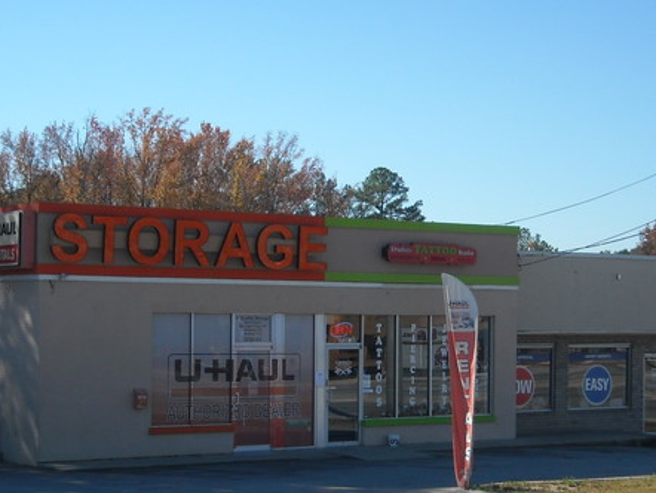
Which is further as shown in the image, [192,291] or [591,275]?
[591,275]

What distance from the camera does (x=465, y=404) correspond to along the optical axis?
18.6 m

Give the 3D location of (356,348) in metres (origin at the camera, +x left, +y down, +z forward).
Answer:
(-0.65, 2.27, 26.07)

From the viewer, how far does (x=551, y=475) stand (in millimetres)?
21943

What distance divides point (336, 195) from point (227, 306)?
51.1m

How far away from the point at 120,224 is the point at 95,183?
130 ft

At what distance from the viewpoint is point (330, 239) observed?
2578cm

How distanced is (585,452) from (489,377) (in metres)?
2.80

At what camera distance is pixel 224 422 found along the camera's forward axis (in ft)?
80.0

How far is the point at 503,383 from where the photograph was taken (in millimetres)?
27528

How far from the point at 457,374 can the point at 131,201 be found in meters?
44.2

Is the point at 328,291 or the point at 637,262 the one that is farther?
the point at 637,262

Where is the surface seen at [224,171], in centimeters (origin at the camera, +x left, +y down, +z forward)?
(568, -413, 6459)

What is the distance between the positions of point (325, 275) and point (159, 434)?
16.4ft

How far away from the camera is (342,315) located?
2588cm

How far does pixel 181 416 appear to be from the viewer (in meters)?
24.0

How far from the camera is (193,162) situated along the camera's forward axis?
2476 inches

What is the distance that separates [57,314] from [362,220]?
728 cm

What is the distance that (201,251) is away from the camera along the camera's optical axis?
2406cm

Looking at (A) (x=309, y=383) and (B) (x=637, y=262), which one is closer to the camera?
(A) (x=309, y=383)

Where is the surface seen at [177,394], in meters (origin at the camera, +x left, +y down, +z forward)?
(3.08, 3.02, 24.00)
